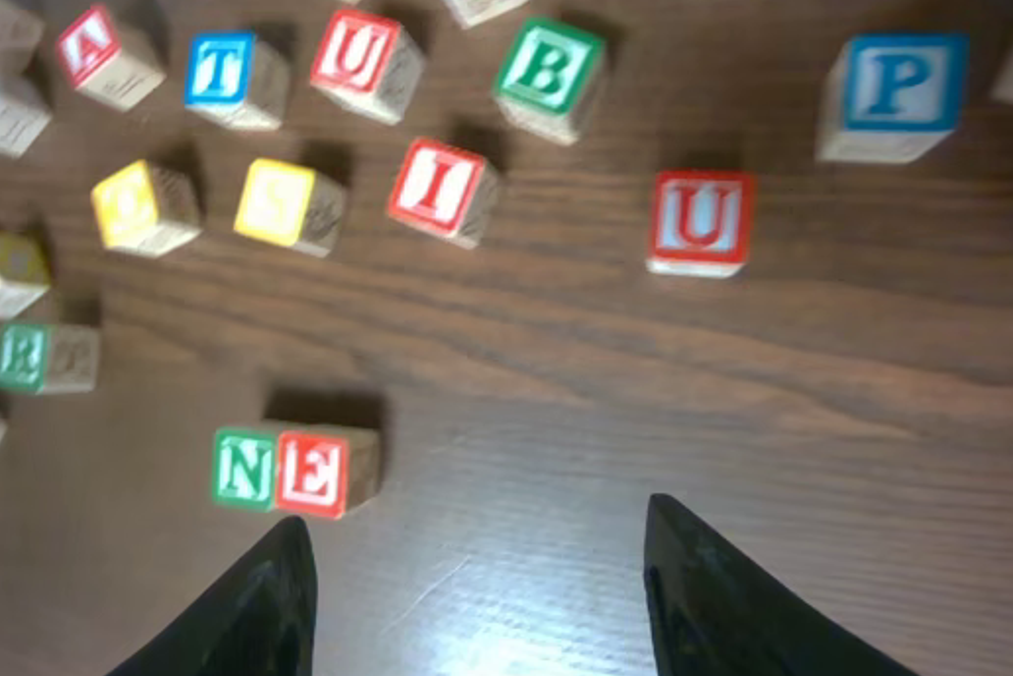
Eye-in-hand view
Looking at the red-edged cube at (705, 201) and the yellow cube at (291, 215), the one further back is the yellow cube.
